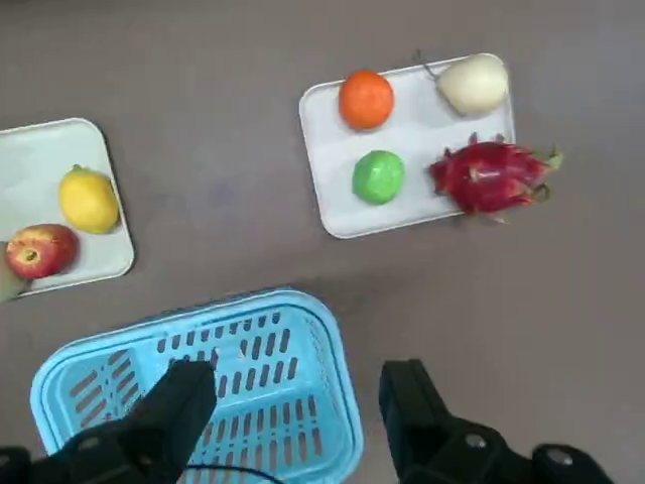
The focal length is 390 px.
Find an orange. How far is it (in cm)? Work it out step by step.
Position in the image: (366, 98)
Edge pixels: (366, 70), (366, 128)
Apparent size = 128 - 70 = 58 px
True size: about 7.1 cm
Distance = focal length * true size / apparent size = 390 * 7.1 / 58 = 47.7 cm
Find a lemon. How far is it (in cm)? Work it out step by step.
Position in the image: (86, 196)
Edge pixels: (78, 229), (98, 174)
Apparent size = sqrt((98 - 78)^2 + (229 - 174)^2) = 59 px
True size: about 7.5 cm
Distance = focal length * true size / apparent size = 390 * 7.5 / 59 = 49.6 cm
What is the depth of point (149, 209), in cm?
54.8
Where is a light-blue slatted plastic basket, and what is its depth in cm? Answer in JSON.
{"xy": [285, 420], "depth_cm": 54.6}
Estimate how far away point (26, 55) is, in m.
0.506
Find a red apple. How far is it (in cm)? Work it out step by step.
Position in the image: (41, 251)
Edge pixels: (36, 225), (49, 276)
Apparent size = sqrt((49 - 36)^2 + (276 - 225)^2) = 53 px
True size: about 6.7 cm
Distance = focal length * true size / apparent size = 390 * 6.7 / 53 = 49.3 cm
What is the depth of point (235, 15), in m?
0.524
